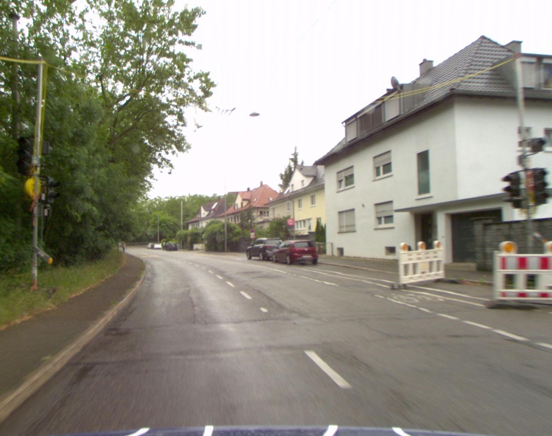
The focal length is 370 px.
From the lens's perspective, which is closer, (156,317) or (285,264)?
(156,317)

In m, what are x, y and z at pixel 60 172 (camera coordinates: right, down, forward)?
(-6.84, -1.46, 10.63)

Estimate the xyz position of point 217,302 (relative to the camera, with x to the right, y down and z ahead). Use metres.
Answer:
(-1.66, 2.31, 9.77)

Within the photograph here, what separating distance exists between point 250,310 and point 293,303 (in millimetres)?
1380

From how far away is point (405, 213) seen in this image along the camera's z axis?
21.5 meters

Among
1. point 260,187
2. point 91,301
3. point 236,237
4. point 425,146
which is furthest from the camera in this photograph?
point 260,187

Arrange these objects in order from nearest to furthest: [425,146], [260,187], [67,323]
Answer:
[67,323]
[425,146]
[260,187]

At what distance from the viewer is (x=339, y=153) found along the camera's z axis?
89.2 ft

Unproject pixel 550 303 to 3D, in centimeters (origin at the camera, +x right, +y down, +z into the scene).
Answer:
(521, 171, 816)

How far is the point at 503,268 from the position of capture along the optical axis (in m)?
8.13

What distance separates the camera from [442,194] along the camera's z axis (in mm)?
19239

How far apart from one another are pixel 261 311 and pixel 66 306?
16.0 ft

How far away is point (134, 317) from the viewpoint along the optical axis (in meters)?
7.71

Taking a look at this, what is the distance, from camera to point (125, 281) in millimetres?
13735

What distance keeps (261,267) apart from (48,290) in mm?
13445

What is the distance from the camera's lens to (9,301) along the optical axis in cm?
713

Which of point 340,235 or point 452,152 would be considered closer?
point 452,152

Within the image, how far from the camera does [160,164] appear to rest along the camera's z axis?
23.0 meters

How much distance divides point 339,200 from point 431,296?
18228 millimetres

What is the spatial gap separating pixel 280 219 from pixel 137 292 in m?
38.7

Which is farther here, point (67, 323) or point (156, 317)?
point (156, 317)

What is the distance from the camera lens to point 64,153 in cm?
978

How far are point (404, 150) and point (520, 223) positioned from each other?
31.3ft
